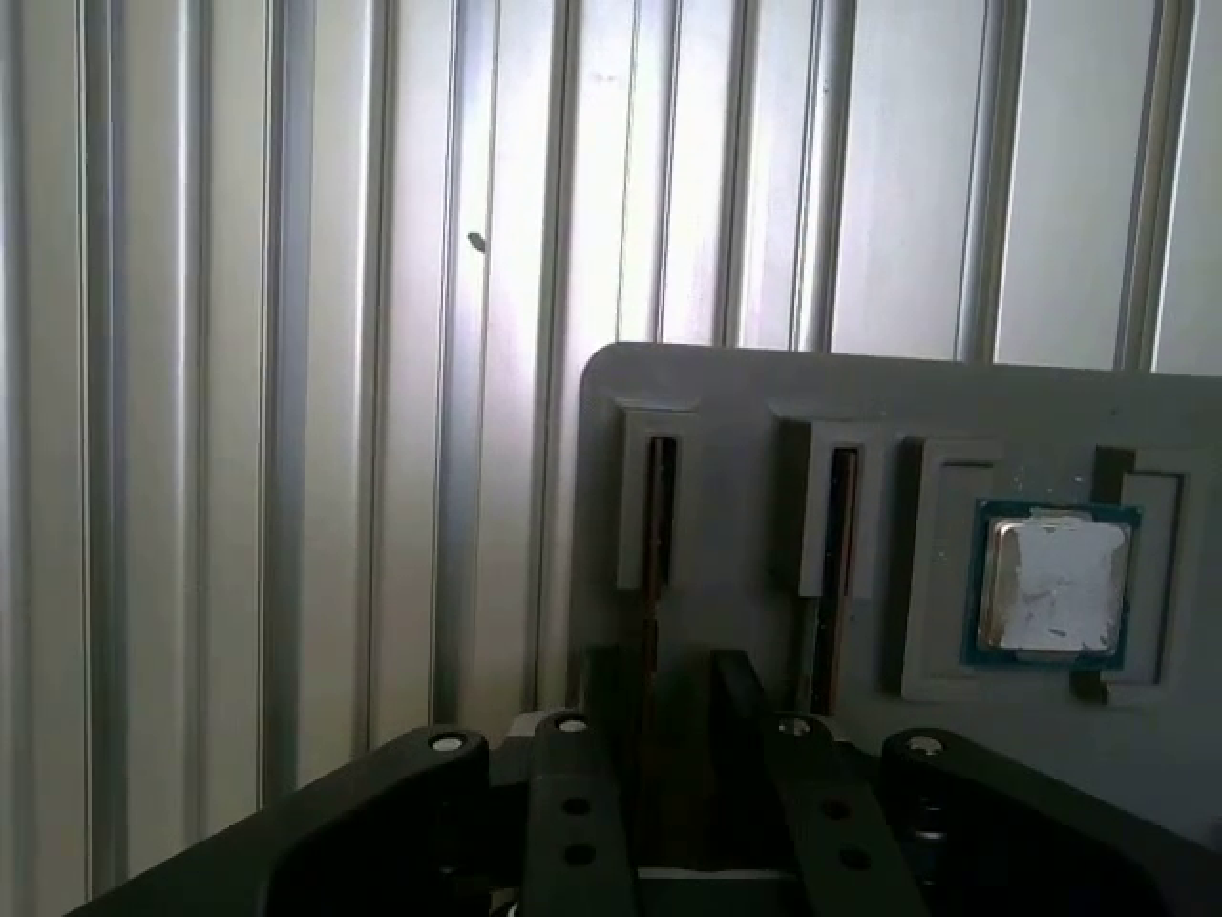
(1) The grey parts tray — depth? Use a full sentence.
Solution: From where the picture was taken, the grey parts tray is about 164 mm away.
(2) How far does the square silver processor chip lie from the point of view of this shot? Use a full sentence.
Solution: In this image, the depth of the square silver processor chip is roughly 161 mm.
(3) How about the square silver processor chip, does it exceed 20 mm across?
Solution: yes
